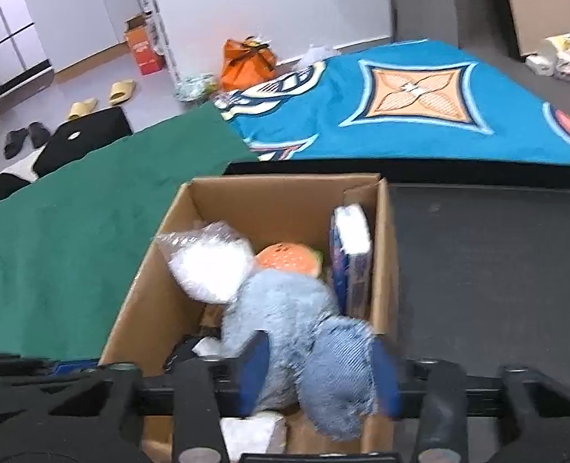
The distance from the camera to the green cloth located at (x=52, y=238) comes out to 0.47 metres.
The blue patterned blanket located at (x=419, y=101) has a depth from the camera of 0.51 metres.
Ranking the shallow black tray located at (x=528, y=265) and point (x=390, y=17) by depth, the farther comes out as point (x=390, y=17).
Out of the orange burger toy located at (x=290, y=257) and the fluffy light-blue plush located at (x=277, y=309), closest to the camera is the fluffy light-blue plush.
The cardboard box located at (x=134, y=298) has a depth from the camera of 0.24 metres.
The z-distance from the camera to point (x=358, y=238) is 0.26 metres.
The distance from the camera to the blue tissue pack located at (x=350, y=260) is 0.25 metres.
